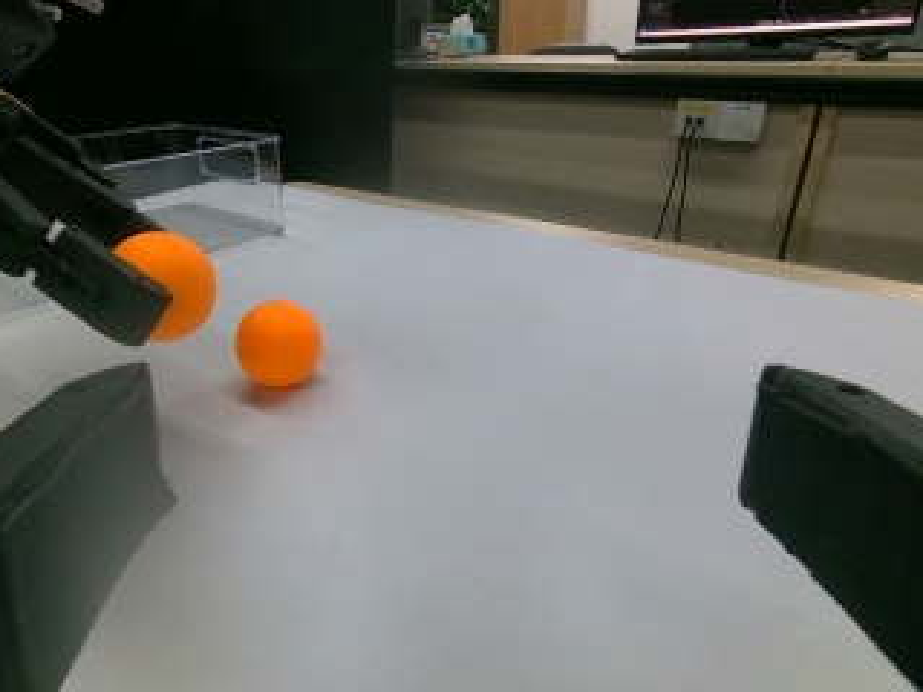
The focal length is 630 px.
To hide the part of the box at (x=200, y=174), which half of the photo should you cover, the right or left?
Left.

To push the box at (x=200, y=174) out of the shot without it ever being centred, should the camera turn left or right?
Right.

